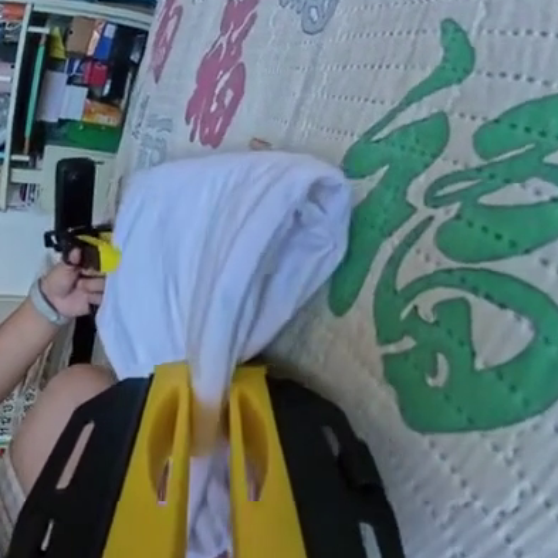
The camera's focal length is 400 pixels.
camera range to point (305, 547) (centimetres) ... 6
relative depth point (212, 118) wrt point (122, 513) (centimetres) ... 21
point (374, 41) distance to camera (centimetres) ... 14
measured depth of point (162, 139) (centimetres) ... 39
front-most of point (220, 88), point (486, 516) ... point (486, 516)
d(point (486, 516), point (305, 547)) (centimetres) ... 5
